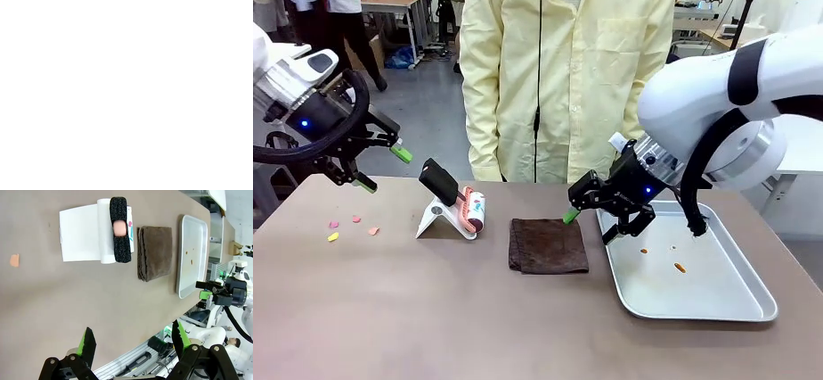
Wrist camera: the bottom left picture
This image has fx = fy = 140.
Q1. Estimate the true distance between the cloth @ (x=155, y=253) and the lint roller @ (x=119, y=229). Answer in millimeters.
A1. Looks like 297 millimeters.

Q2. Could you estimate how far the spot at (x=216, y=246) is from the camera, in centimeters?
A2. Its depth is about 230.7 centimeters.

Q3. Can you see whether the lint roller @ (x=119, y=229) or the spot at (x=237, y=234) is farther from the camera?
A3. The spot at (x=237, y=234) is more distant.

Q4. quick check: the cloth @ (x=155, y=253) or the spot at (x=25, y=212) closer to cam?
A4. The nearer one is the spot at (x=25, y=212).

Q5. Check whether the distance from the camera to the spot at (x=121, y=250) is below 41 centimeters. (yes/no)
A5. Yes

